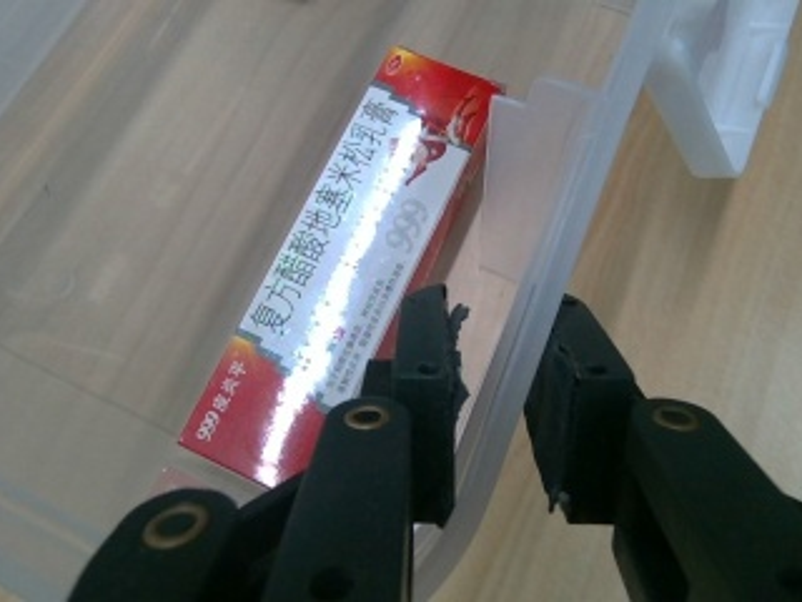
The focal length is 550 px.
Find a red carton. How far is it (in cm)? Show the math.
Position in the image: (359, 254)
Edge pixels: (242, 472), (460, 71)
Size in pixels = sqrt((460 - 242)^2 + (472 - 71)^2) = 456 px
Real size: about 14.9 cm
Distance = focal length * real size / size in pixels = 550 * 14.9 / 456 = 18.0 cm
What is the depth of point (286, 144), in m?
0.207
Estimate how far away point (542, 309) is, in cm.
8.9
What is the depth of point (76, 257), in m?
0.205
